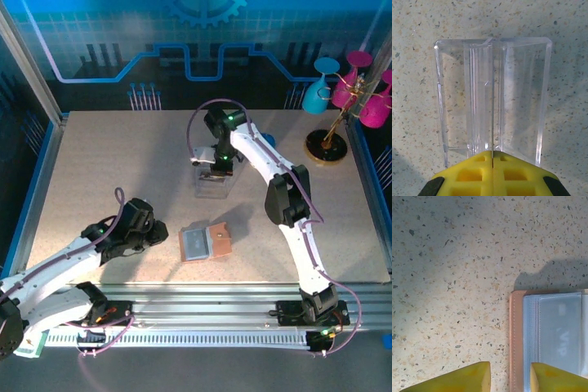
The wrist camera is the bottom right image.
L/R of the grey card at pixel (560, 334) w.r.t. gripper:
right
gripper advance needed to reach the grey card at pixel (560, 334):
9.5 cm
